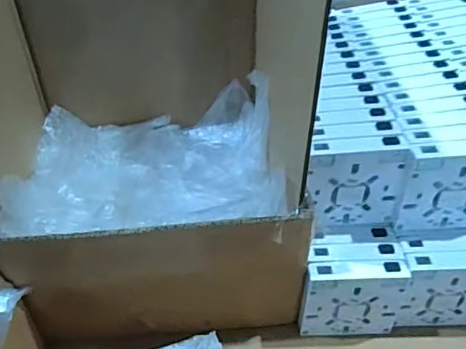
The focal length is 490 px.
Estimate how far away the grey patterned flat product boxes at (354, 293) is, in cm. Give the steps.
Edges: (302, 300), (405, 298)
True span ≈ 9.5 cm
Span in the image = √((405 - 302)² + (300 - 298)²) = 103 px
Depth = focal length × true span / span in the image = 490 × 9.5 / 103 = 45.2 cm
